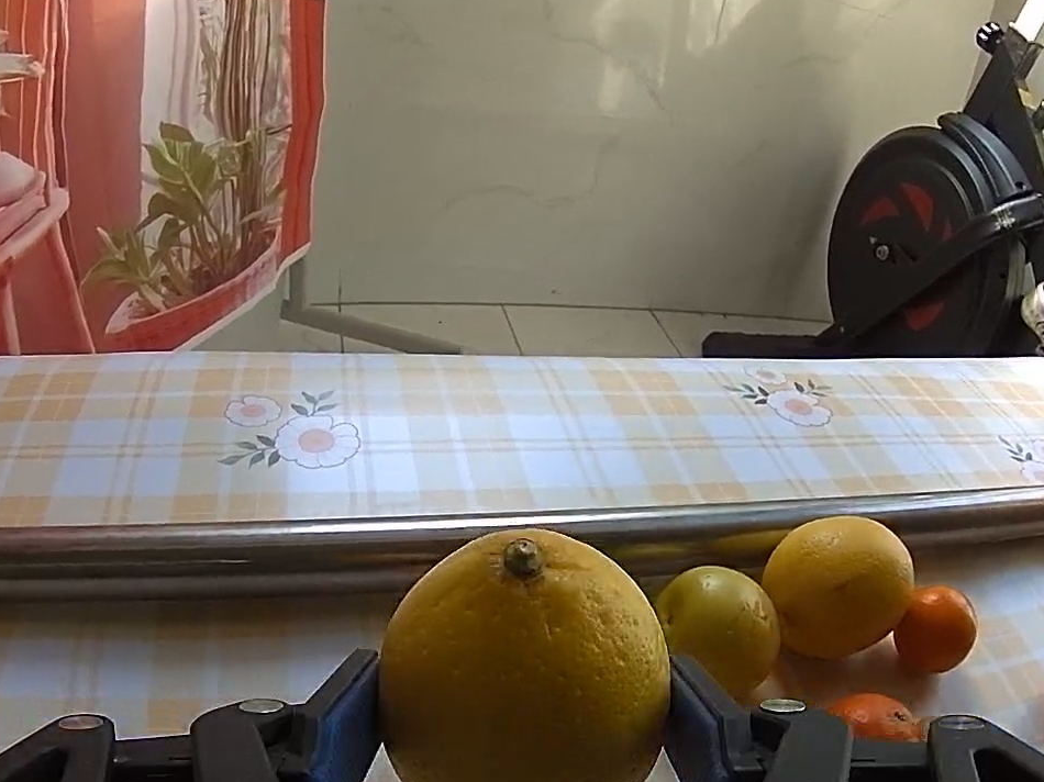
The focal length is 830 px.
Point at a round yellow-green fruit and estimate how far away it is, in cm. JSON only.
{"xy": [524, 661], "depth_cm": 11.7}
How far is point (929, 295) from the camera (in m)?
1.155
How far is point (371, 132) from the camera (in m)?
1.200
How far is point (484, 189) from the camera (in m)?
1.315
